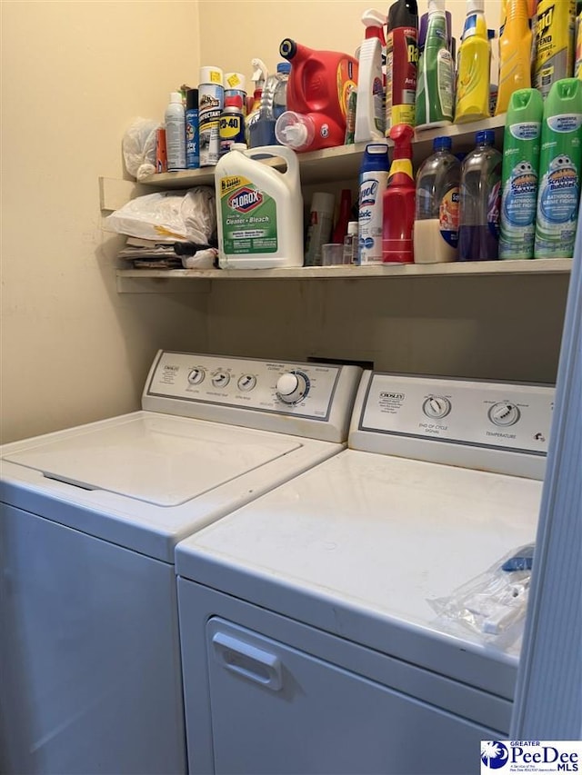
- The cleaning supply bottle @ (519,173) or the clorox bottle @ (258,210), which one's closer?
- the cleaning supply bottle
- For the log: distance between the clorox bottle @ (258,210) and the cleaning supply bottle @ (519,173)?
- roughly 1.8 feet
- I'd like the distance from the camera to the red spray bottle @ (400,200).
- roughly 4.4 feet
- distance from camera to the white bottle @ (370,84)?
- roughly 4.5 feet
